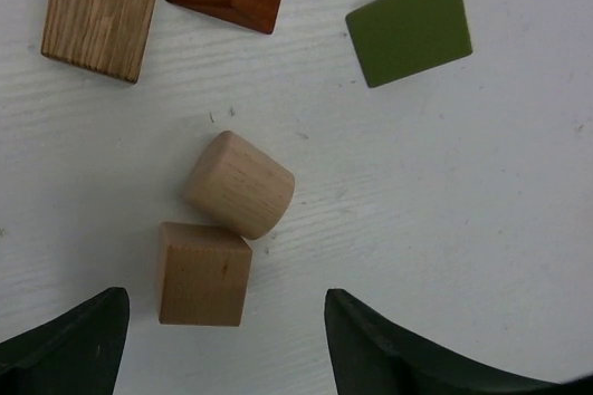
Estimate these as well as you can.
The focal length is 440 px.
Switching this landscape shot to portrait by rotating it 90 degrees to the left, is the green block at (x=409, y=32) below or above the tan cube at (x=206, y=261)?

above

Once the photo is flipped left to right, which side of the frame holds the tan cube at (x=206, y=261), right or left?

right

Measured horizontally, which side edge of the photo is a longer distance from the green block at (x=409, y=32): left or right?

left

